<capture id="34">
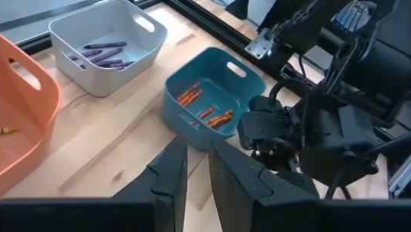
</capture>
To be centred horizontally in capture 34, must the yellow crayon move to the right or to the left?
right
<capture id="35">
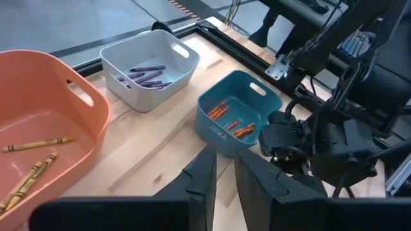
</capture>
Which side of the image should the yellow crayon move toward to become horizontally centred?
right
